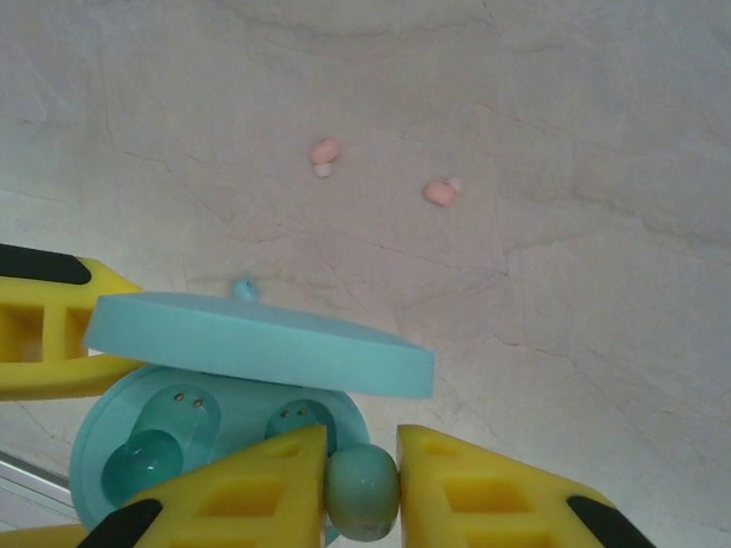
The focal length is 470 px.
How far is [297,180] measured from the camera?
336 mm

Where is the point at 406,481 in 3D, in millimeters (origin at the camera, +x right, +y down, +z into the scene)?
(7, 35, 78)

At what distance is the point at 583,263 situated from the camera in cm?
36.4

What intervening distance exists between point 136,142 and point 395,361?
31.7 cm

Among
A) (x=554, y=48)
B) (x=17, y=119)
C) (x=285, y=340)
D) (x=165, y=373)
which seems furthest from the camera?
(x=554, y=48)

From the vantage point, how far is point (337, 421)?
0.101 meters

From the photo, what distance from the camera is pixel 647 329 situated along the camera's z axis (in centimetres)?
37.3

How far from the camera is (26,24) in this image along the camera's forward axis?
12.21 inches

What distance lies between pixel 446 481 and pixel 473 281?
0.969ft

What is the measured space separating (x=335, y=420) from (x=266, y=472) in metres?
0.032

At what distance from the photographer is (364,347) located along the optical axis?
7.0 centimetres

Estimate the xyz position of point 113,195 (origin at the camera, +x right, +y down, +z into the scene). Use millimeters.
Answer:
(-177, -55, 323)

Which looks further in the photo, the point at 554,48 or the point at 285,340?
the point at 554,48

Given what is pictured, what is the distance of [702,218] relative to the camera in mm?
372

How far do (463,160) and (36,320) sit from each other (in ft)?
1.010

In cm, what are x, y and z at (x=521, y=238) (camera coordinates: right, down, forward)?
(11.7, -2.7, 35.7)

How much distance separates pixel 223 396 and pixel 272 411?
0.034ft

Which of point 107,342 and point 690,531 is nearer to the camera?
point 107,342

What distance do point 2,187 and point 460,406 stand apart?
1.190ft

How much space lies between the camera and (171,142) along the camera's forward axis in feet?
1.067

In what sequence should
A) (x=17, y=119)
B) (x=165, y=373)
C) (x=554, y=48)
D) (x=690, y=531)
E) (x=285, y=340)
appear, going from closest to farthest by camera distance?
1. (x=285, y=340)
2. (x=165, y=373)
3. (x=17, y=119)
4. (x=554, y=48)
5. (x=690, y=531)

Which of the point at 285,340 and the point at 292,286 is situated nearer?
the point at 285,340

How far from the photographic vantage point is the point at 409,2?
33.7 centimetres
